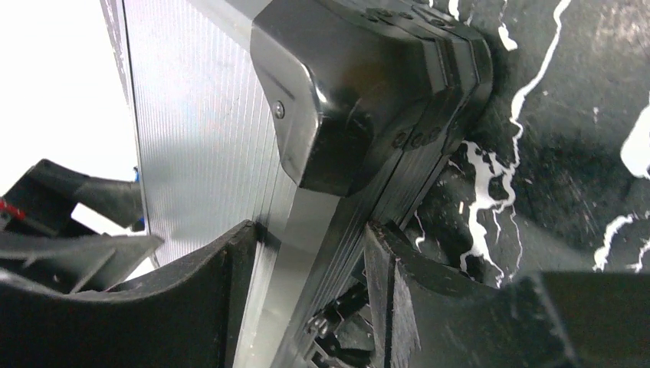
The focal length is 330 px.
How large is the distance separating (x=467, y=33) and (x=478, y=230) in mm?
99

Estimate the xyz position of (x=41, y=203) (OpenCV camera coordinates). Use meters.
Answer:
(-0.257, 0.015, 0.297)

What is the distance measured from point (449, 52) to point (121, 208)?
347 millimetres

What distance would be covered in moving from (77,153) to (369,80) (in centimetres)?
75.4

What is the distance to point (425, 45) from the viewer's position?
9.5 cm

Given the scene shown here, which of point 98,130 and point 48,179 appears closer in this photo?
point 48,179

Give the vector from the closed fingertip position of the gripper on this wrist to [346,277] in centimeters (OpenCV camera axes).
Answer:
(2.0, 3.3, 3.7)

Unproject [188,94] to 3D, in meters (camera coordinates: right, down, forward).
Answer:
(-0.064, -0.043, 0.155)

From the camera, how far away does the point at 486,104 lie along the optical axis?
0.154m

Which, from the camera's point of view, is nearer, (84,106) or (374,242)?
(374,242)

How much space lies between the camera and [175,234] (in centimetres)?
25.5

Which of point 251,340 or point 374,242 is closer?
point 374,242

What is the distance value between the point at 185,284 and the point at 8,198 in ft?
1.011

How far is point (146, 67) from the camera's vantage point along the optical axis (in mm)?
180

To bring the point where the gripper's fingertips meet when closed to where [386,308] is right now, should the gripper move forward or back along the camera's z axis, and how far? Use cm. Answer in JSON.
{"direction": "back", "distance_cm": 5.6}

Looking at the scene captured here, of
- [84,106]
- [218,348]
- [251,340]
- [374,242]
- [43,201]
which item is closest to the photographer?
[218,348]

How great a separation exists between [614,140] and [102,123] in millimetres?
782

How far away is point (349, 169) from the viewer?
0.324ft

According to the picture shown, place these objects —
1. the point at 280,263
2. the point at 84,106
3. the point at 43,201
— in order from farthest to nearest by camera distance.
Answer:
the point at 84,106
the point at 43,201
the point at 280,263

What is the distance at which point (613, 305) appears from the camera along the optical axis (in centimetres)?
3.2

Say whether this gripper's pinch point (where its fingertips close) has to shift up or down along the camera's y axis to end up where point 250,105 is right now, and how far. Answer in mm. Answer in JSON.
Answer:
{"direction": "up", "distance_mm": 48}

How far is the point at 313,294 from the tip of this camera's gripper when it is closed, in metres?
0.038

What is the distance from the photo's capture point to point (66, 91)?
61.0 centimetres

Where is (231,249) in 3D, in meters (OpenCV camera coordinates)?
(-0.031, 0.020, 0.109)

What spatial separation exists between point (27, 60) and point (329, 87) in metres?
0.728

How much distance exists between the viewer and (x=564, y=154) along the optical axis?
0.137 meters

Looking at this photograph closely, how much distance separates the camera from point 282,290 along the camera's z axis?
15.7cm
